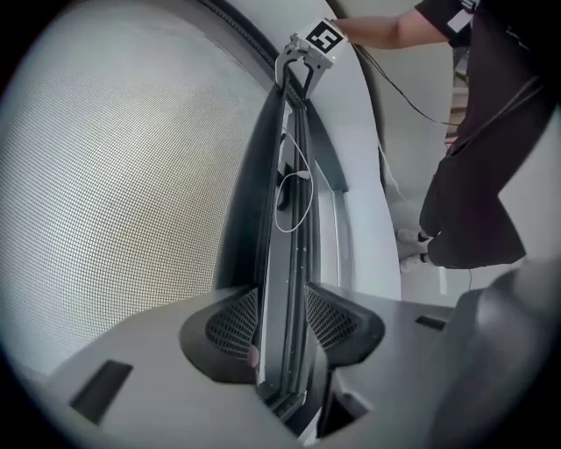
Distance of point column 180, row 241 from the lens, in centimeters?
~13 centimeters.
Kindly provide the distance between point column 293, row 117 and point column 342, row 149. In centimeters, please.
~39 centimeters.
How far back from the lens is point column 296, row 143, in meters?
~0.32 meters.
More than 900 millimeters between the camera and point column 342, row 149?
No.
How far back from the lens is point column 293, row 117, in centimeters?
~40 centimeters.
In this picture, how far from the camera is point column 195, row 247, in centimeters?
~14 centimeters.
